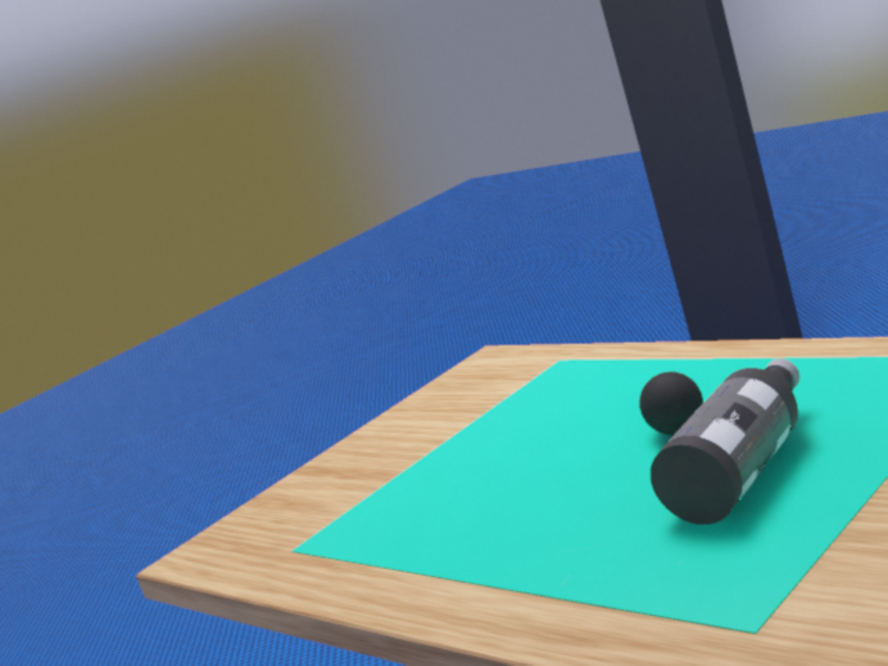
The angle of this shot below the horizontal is 15°.
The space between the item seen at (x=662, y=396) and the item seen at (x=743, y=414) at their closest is 3.4 cm.
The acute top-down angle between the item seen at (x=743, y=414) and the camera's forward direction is 41°.
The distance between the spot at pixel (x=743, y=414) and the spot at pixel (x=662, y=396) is 13.0 cm.
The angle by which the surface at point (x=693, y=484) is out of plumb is 0°.
